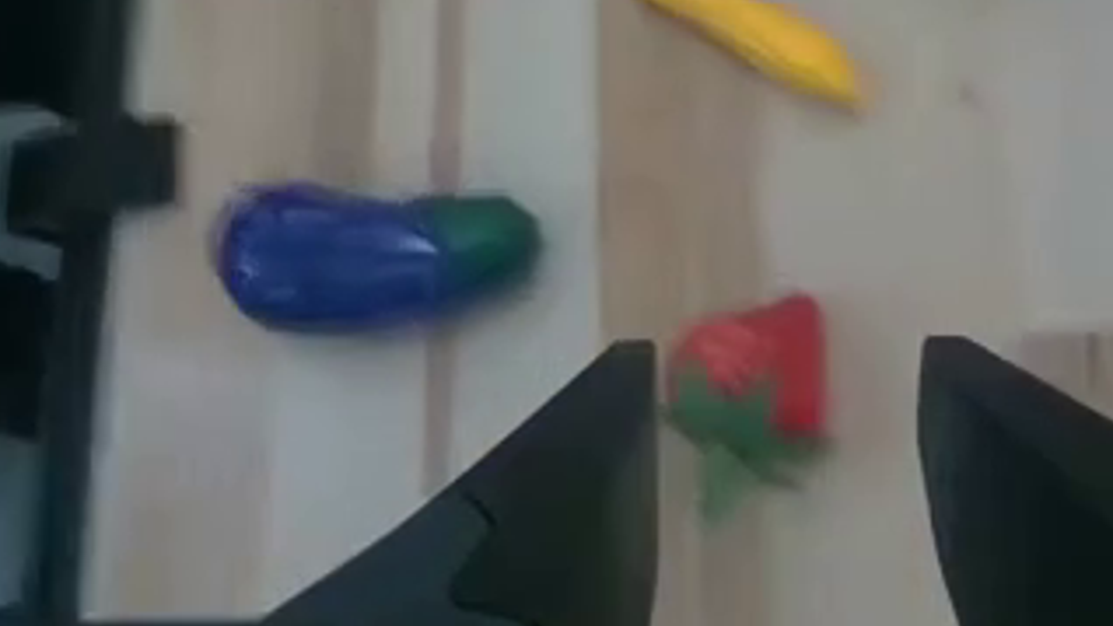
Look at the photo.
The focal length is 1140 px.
If the image is split into two equal columns numbered 0 and 1 from the right, which holds the eggplant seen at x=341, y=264, column 1 or column 0?
Answer:
Column 1
Which side should I shove the eggplant from, left or right, so it slides out of the frame across the more distant side edge?
Answer:
Left
